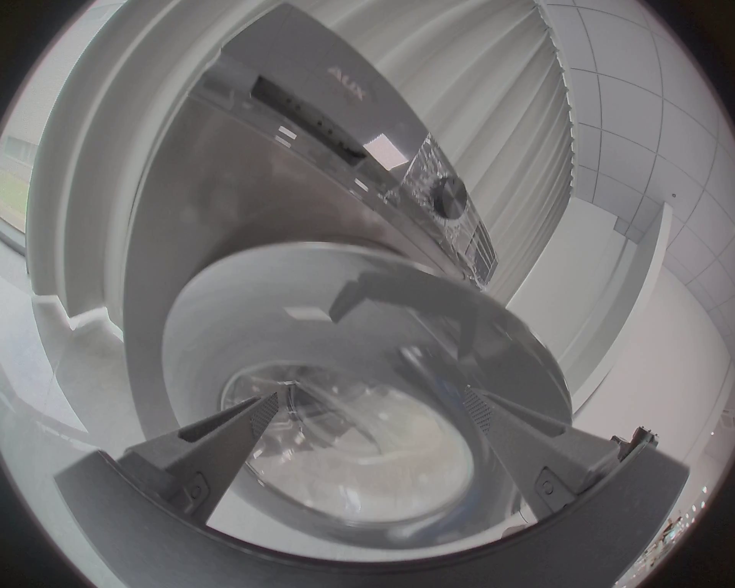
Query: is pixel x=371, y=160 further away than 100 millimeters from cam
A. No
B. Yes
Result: B
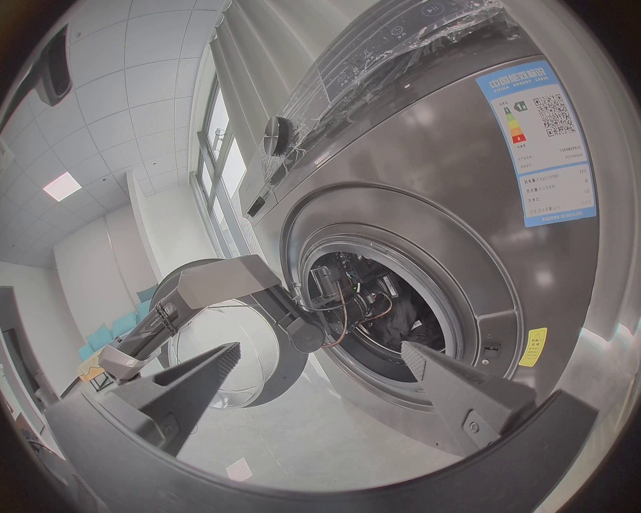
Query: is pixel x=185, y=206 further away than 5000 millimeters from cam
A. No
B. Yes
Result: A
